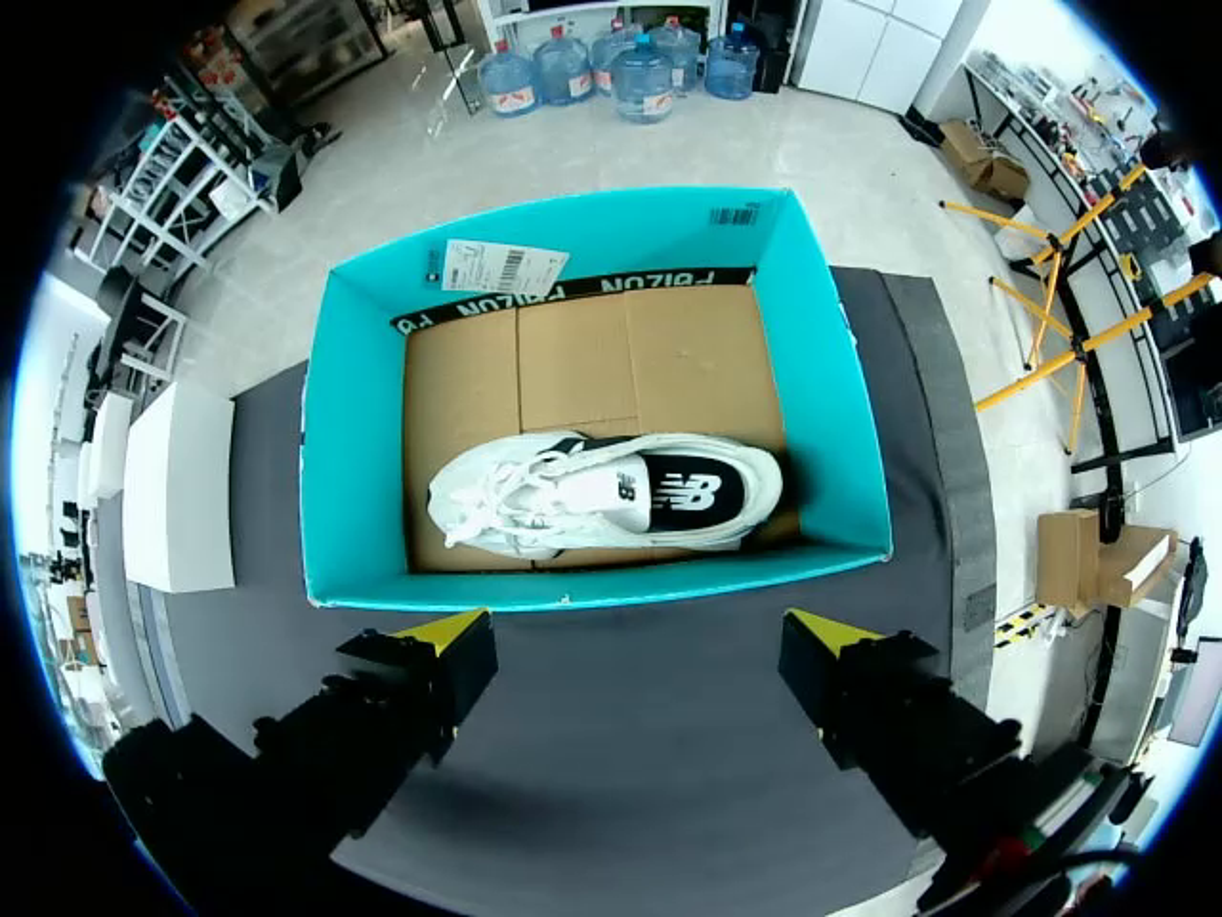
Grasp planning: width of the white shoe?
Roughly 3.0 in.
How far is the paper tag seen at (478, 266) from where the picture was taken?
Roughly 12.0 in.
